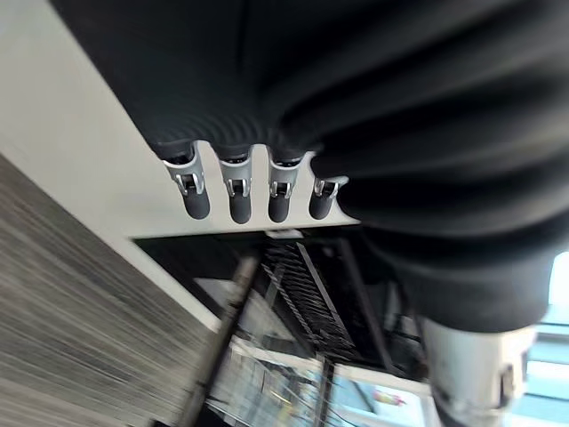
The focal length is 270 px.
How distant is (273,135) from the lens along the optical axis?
9.1 cm

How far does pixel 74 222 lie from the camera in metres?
0.674

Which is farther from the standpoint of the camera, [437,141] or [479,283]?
[479,283]

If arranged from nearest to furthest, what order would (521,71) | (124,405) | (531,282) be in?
(521,71)
(531,282)
(124,405)

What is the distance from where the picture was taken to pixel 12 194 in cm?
56.8

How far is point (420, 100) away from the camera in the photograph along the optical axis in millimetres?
78

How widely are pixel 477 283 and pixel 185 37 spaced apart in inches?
5.04

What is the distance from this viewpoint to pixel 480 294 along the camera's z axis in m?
0.112

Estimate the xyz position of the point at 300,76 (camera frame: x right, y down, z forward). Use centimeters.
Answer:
(0.2, -4.3, 7.9)

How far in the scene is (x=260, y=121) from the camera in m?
0.086

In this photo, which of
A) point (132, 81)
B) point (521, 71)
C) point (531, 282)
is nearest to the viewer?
point (521, 71)

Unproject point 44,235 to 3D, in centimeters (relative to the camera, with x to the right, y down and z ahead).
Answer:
(-57.4, 3.1, 61.7)

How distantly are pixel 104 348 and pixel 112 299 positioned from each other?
12.7cm

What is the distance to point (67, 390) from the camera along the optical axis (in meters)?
0.640

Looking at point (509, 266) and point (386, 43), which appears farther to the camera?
point (509, 266)

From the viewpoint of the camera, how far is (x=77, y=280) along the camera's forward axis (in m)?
0.677

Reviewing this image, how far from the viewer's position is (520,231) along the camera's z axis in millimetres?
87

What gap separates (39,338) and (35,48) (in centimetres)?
61.4

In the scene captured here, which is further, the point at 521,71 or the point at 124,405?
the point at 124,405

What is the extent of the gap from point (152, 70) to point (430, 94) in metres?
0.078

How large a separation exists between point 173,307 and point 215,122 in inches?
37.72

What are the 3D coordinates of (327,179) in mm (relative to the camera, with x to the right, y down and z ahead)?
(12, -15, 94)

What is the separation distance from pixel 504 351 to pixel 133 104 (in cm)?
19.1
